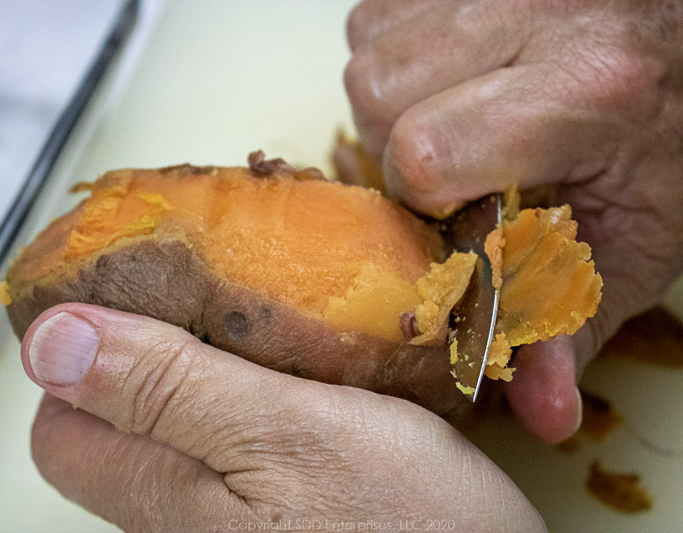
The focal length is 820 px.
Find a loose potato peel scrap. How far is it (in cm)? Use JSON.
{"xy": [538, 281], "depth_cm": 19.6}
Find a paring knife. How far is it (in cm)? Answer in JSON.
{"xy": [477, 291], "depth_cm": 20.2}
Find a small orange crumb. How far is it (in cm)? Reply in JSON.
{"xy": [618, 490], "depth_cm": 24.0}
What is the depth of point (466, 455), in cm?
19.6
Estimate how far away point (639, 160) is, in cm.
24.6
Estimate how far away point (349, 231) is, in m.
0.206
